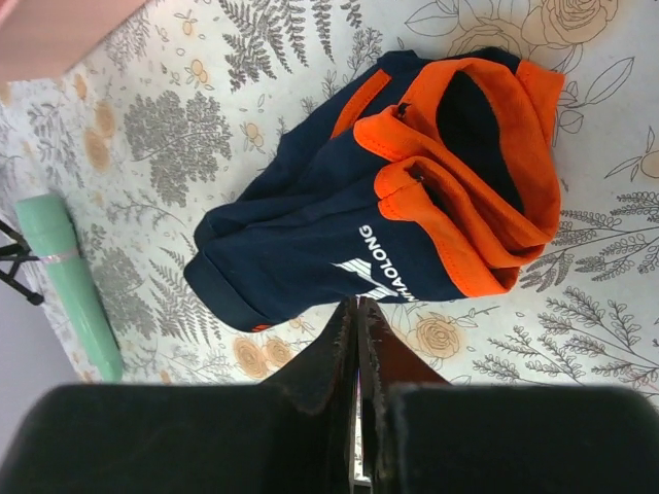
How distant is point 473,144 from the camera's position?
189 mm

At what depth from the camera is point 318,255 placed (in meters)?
0.237

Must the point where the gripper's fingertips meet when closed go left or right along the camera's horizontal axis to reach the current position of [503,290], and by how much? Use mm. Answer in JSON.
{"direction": "right", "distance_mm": 66}

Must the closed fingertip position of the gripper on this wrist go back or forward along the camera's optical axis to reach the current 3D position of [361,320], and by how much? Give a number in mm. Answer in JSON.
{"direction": "back", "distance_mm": 33}

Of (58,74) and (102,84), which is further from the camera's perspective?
(58,74)

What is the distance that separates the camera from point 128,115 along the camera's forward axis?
372mm

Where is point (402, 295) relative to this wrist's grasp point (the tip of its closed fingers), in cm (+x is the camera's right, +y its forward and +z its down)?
(2.7, 7.3, 0.5)

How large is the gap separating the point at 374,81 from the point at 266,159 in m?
0.114

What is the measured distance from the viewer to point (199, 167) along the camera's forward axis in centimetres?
33.6

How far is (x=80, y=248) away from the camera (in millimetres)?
526

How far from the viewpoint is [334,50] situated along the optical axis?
0.232m

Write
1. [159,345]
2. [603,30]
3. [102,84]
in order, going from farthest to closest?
1. [159,345]
2. [102,84]
3. [603,30]

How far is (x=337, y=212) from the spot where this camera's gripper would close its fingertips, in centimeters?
7.2

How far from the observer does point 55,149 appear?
18.77 inches

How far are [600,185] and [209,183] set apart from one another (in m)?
0.256

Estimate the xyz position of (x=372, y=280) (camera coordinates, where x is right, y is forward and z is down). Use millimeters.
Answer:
(22, 225, 17)

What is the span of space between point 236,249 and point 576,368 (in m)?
0.193

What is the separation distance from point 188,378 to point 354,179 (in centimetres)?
35.4

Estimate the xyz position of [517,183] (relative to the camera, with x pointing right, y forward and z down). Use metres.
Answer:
(0.079, 0.183, -0.027)

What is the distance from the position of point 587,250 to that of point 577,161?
0.039 m

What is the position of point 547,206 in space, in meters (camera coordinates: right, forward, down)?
(0.091, 0.179, -0.017)

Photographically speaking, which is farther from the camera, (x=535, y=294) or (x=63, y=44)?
(x=63, y=44)

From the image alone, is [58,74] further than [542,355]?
Yes

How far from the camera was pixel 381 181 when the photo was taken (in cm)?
16.9

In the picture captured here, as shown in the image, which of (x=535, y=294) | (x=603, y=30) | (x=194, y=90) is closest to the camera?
(x=603, y=30)

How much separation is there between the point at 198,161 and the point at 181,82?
2.14 inches

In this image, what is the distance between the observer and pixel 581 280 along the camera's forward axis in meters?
0.191
